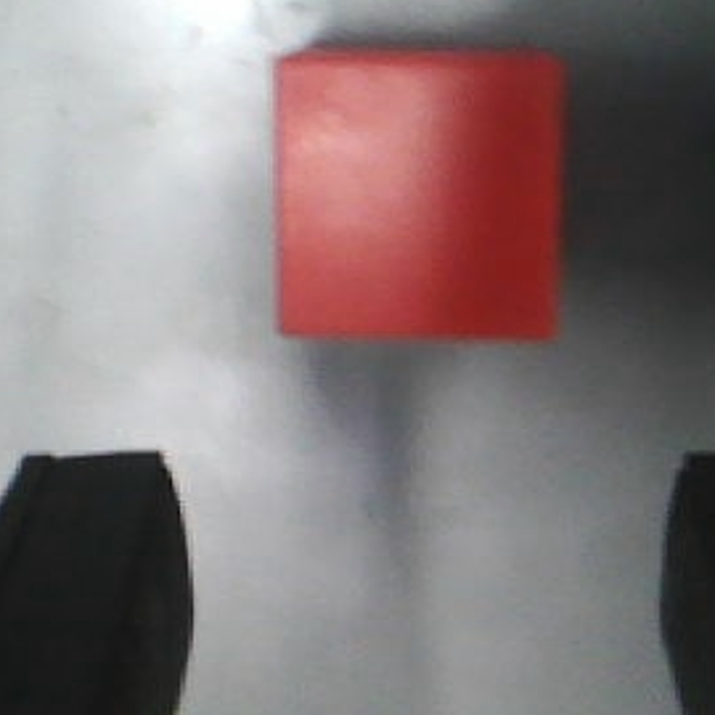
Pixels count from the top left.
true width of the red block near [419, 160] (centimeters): 3.5
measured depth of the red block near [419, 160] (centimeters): 16.5
